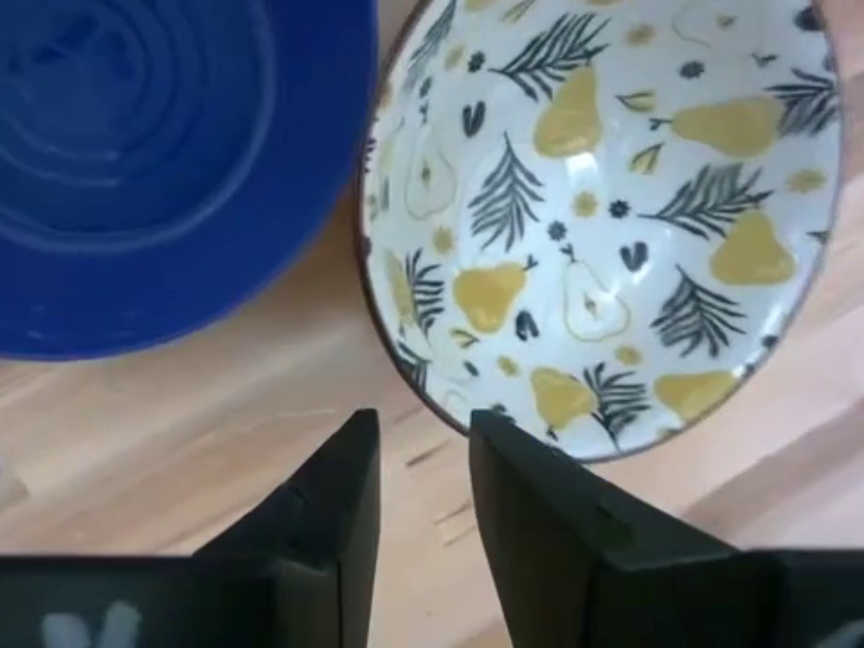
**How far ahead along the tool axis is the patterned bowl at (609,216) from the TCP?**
About 2.9 inches.

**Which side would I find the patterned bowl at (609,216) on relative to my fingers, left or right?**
Right.

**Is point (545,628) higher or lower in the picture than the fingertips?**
Lower.

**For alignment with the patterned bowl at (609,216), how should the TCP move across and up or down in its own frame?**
2.3 inches right, then 1.1 inches up.

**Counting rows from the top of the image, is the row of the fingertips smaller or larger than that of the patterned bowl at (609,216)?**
Larger.

